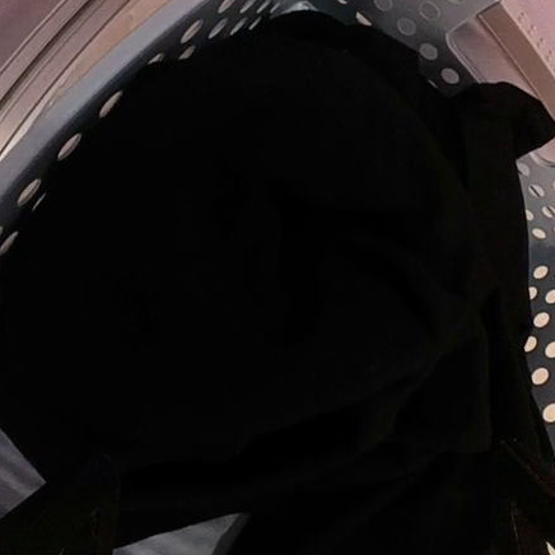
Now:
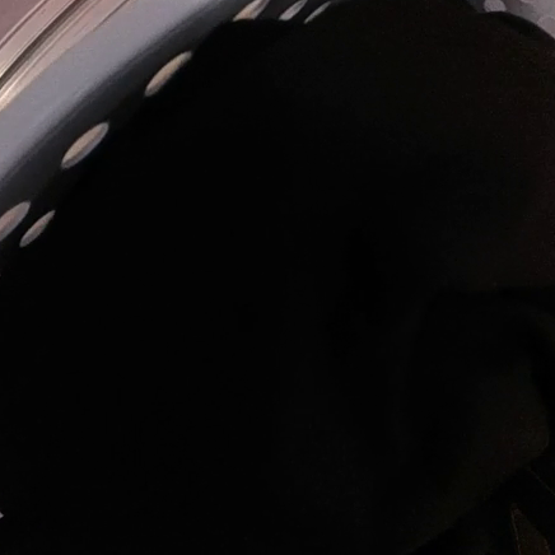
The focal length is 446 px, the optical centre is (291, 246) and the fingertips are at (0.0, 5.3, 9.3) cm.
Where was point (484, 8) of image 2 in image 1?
[355, 19]
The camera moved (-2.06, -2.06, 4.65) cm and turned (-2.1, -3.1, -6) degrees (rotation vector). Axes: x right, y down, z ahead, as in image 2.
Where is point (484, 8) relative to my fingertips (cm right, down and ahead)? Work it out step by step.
Match in image 1: (355, 19)
Lens distortion: too large to triangulate
Depth ~ 13.7 cm
Right of the camera ~ 7.1 cm
Down from the camera ~ -8.7 cm
Offset = (right, down, depth) - fingertips = (7.1, -8.7, 13.7) - (0.0, 5.3, 9.3) = (7.1, -14.0, 4.4) cm
Between the fingers? no
